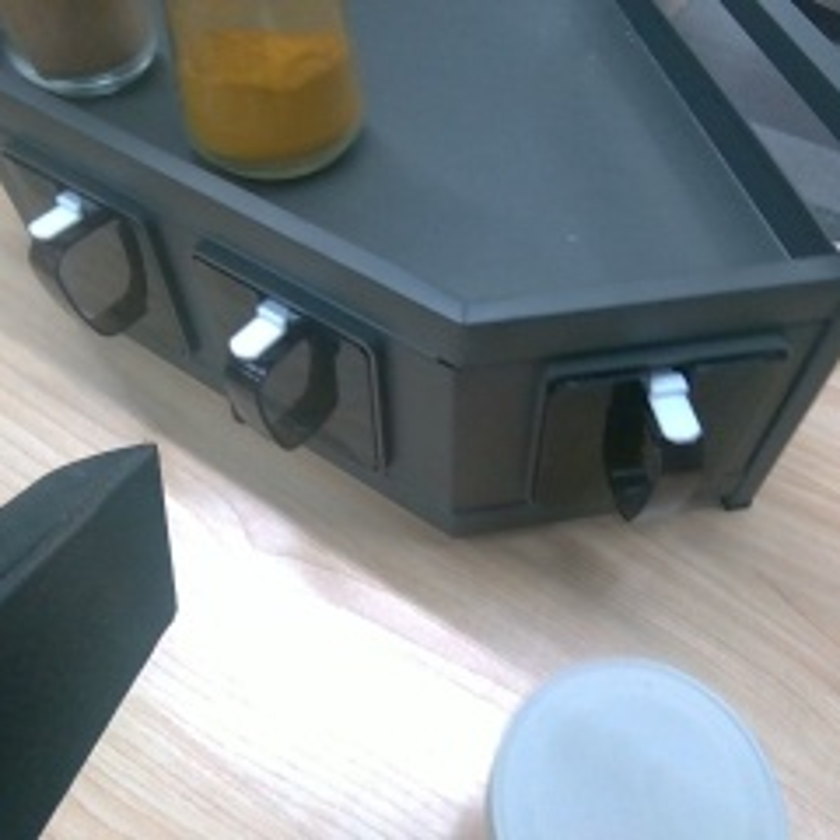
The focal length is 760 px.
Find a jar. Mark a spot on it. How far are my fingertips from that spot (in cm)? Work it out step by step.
Where the fingertips would meet: at (517, 479), depth ≈ 11.2 cm
Jar: at (264, 61), depth ≈ 23.1 cm
Ahead = object depth − fingertip depth = 23.1 − 11.2 = 11.9 cm
Right of the fingertips ≈ -6.7 cm
Down from the fingertips ≈ -11.9 cm
Straight-line distance = √(ahead² + right² + down²) = √(11.9² + (-6.7)² + (-11.9)²) = 18.1 cm
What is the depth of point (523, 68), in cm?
32.0
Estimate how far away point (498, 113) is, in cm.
29.8
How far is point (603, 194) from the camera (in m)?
0.269
